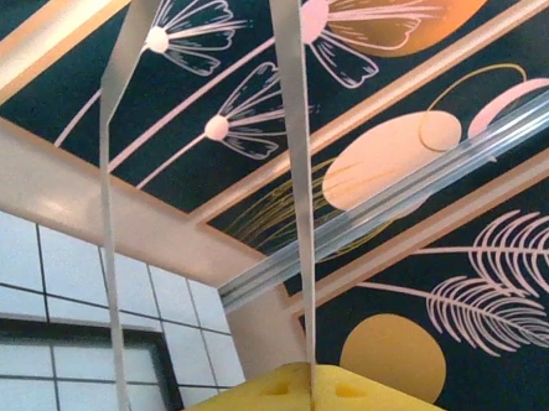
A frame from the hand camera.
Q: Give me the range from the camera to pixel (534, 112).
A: 80 centimetres
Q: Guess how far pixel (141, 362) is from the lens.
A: 64 centimetres
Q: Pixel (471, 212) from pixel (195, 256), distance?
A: 48 centimetres
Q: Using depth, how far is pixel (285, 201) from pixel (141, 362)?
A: 32 centimetres
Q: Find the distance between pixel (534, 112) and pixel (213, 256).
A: 60 centimetres
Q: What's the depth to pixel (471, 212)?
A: 83 centimetres
